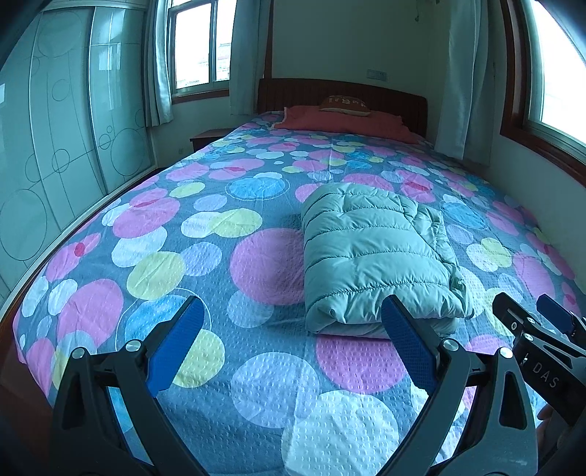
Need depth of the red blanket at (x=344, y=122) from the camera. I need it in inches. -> Around 53.3 in.
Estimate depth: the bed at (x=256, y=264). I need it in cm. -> Around 34.8 cm.
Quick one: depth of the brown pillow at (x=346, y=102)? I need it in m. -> Around 1.356 m.
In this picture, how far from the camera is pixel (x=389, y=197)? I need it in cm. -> Around 37.6 cm.
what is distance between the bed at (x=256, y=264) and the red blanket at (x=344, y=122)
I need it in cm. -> Around 135.3 cm.
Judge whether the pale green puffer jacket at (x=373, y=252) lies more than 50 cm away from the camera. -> No.
